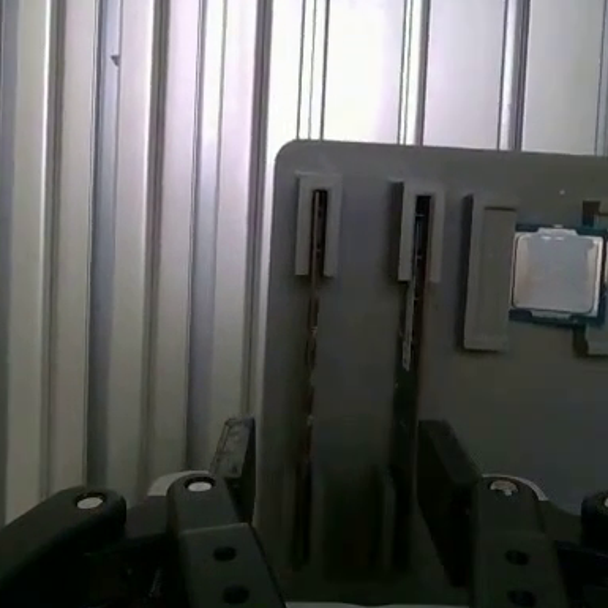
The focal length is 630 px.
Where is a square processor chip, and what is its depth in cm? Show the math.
Pixel: (561, 261)
Edges: (557, 322), (562, 226)
Apparent size = √((562 - 557)² + (322 - 226)²) = 96 px
True size ≈ 3.6 cm
Distance from the camera = focal length × true size / apparent size = 630 × 3.6 / 96 = 23.6 cm
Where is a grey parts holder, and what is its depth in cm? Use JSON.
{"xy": [567, 409], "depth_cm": 24.2}
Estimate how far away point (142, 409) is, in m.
0.248
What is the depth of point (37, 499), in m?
0.248
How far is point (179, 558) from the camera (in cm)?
8.6
